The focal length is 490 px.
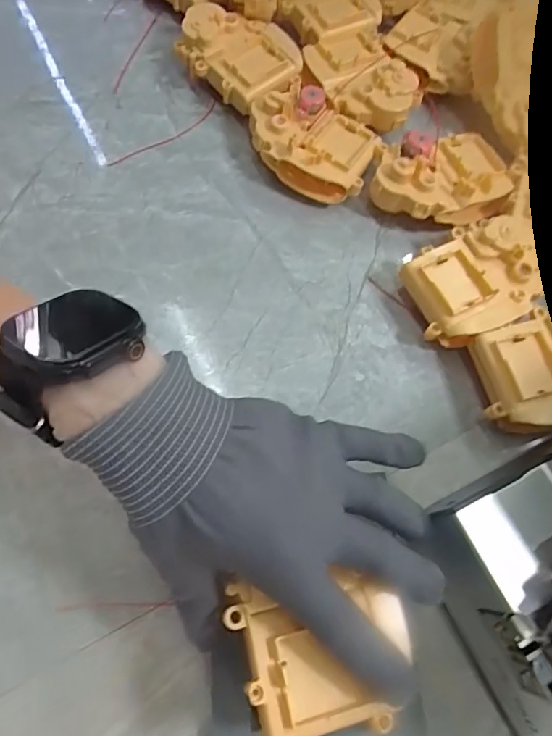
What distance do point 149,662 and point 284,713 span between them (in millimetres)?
98

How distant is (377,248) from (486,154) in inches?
4.30

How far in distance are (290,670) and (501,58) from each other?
0.421 m

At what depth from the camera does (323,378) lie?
0.327 meters

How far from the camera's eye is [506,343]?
30.9 centimetres

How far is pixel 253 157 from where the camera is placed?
0.387 meters

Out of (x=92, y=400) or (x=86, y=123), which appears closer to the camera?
(x=92, y=400)

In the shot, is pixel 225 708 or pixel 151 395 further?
pixel 225 708

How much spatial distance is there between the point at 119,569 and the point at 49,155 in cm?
30.6

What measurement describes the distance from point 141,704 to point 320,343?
230 millimetres

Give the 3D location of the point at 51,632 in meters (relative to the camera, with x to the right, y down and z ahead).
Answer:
(-0.121, 0.143, 0.266)

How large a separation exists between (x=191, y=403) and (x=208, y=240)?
0.642 feet

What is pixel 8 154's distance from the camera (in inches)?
14.89

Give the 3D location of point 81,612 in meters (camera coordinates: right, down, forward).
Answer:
(-0.106, 0.134, 0.270)

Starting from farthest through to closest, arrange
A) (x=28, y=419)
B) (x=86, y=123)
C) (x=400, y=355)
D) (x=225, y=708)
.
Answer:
(x=86, y=123)
(x=400, y=355)
(x=225, y=708)
(x=28, y=419)

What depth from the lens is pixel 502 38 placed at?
1.196 ft

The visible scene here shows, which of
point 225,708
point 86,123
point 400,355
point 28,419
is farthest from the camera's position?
point 86,123

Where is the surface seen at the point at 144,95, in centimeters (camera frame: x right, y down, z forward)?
(-10.9, -22.6, 40.8)

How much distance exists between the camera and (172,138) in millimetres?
392

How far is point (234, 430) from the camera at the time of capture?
0.657 feet

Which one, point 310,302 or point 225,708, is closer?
point 225,708

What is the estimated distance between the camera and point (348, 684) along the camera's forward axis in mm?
201

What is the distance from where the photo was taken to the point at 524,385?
29.7 centimetres
